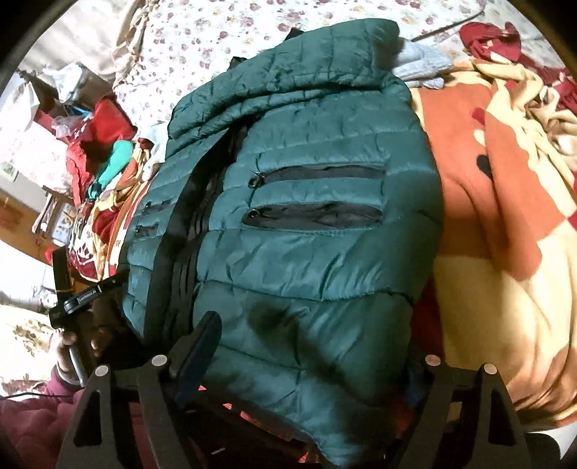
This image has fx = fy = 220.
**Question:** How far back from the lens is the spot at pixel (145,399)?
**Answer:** ~4.8 cm.

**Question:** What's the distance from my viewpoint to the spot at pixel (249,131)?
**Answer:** ~24.9 cm.

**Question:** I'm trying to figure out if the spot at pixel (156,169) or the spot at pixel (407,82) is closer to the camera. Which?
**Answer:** The spot at pixel (407,82).

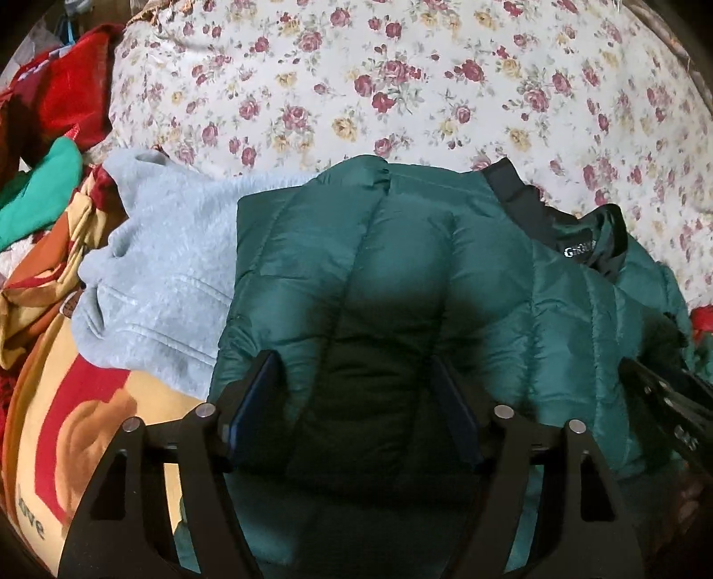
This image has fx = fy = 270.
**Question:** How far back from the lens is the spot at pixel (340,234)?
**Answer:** ~14.4 cm.

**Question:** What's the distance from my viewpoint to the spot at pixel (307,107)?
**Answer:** ~23.2 cm.

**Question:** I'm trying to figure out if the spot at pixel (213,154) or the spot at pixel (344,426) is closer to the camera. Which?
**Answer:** The spot at pixel (344,426).

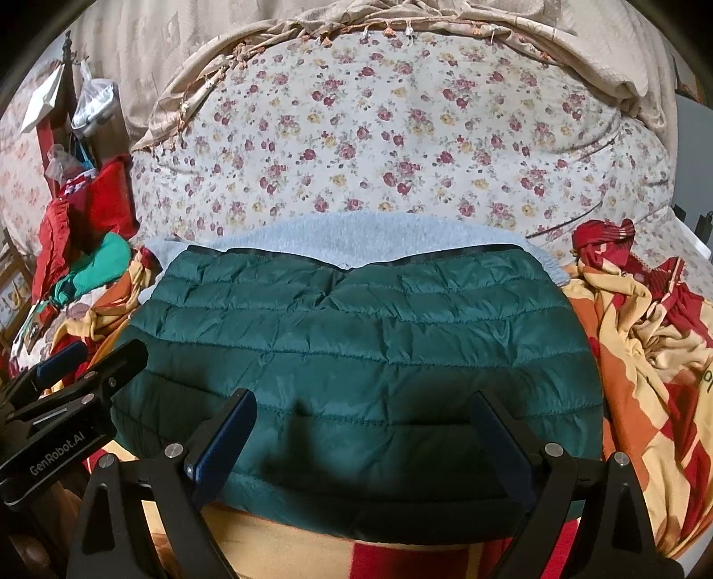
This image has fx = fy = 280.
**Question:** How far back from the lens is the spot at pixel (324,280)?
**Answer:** ~25.5 cm.

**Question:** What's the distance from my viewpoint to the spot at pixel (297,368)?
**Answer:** ~16.3 cm.

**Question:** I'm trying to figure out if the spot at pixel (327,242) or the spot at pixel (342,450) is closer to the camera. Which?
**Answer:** The spot at pixel (342,450).

